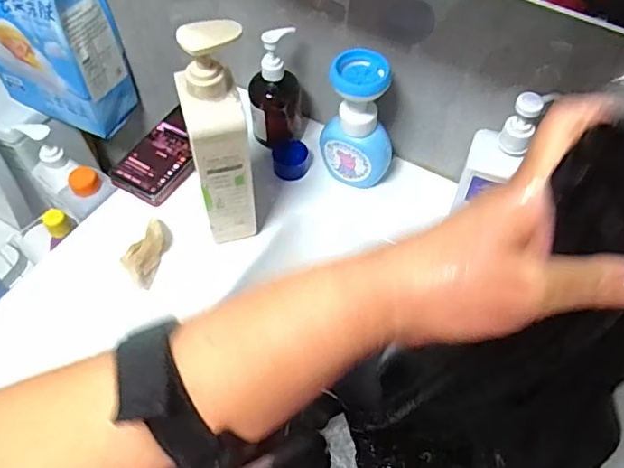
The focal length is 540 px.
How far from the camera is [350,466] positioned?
2.042 ft

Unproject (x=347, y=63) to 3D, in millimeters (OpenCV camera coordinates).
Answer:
(38, -184, 587)

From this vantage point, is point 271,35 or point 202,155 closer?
point 202,155

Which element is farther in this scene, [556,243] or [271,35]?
[271,35]

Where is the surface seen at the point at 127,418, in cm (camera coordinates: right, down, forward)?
(-7.3, 7.3, 21.9)

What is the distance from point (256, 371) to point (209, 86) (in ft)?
1.10

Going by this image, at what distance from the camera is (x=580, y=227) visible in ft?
0.73

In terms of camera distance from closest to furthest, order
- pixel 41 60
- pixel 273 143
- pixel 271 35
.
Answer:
pixel 271 35, pixel 273 143, pixel 41 60

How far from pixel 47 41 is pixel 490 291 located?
2.665 feet

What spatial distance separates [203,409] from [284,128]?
524 millimetres

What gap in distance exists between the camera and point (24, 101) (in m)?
0.95

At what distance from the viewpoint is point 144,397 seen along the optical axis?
8.80 inches

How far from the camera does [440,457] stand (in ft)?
1.95

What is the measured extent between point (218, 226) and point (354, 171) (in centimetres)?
18.0

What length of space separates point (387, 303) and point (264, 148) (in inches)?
21.22

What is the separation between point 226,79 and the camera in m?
0.51

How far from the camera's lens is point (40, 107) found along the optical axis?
3.101 ft

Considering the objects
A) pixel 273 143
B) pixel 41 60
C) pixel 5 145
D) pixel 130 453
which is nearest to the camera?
pixel 130 453

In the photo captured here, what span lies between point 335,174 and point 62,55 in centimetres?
45.5

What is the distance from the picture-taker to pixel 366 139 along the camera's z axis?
0.64 m

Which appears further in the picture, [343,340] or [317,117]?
[317,117]

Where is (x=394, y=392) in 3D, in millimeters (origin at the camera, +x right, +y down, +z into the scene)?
(71, 137, 466)

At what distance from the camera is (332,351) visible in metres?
0.23
